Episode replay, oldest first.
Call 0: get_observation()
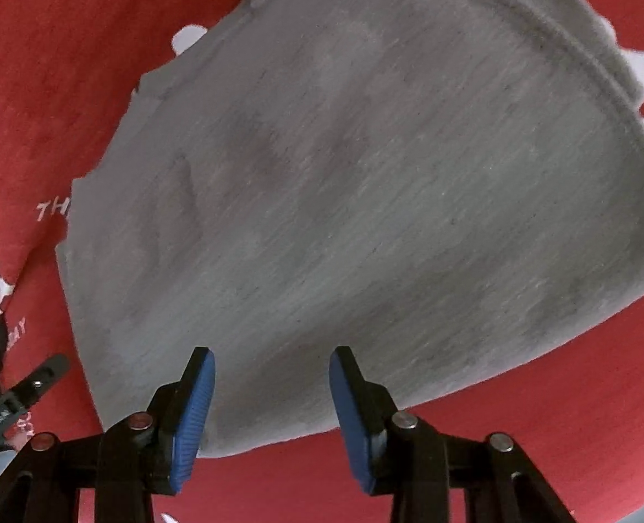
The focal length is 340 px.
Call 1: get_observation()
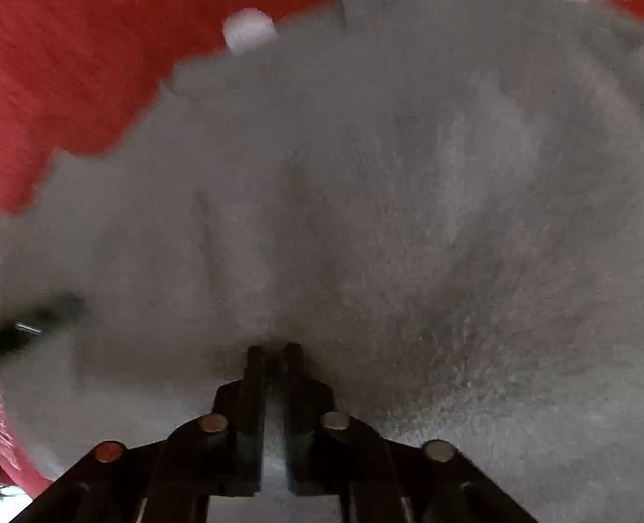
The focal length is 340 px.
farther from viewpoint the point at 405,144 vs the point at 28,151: The point at 28,151.
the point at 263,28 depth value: 19.0 cm.
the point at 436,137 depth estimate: 13.2 cm.
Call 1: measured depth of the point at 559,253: 10.9 cm.
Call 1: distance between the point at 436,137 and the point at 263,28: 14.8 cm.
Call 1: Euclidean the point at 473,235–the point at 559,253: 3.8 cm.
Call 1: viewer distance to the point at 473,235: 12.1 cm.
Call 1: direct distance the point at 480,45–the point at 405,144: 7.5 cm.
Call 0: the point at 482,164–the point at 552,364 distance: 9.9 cm.
